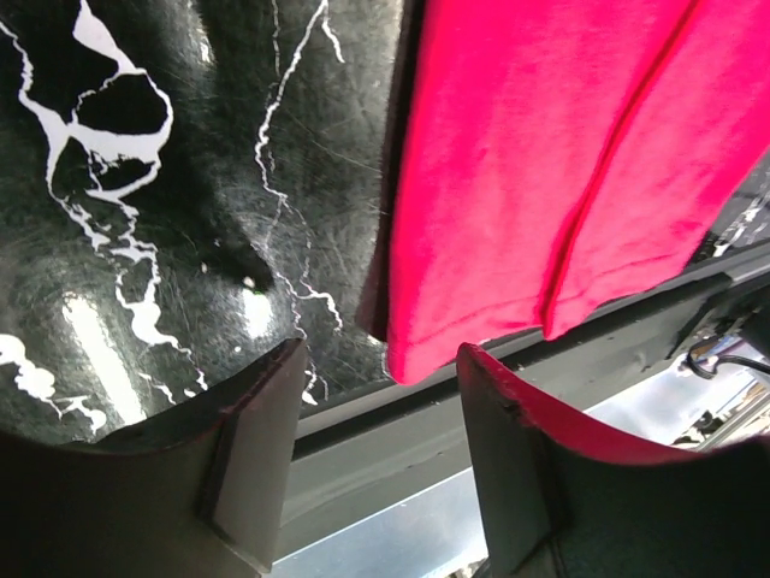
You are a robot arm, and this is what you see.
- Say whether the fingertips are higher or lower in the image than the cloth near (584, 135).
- Lower
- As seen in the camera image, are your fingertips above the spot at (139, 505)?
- Yes
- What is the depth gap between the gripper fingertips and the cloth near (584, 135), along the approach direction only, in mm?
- 66 mm
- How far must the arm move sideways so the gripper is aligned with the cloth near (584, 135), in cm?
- Right 7.0 cm
